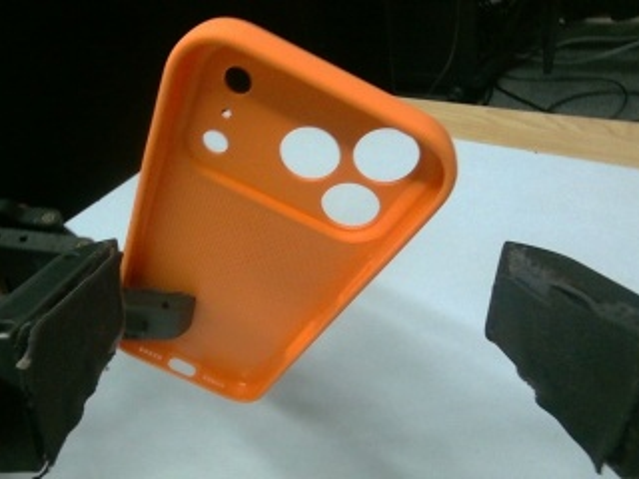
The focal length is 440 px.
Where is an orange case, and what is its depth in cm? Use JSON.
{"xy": [248, 238], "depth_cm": 14.4}
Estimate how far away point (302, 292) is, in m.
0.153
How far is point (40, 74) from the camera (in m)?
0.942
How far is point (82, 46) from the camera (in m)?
0.993
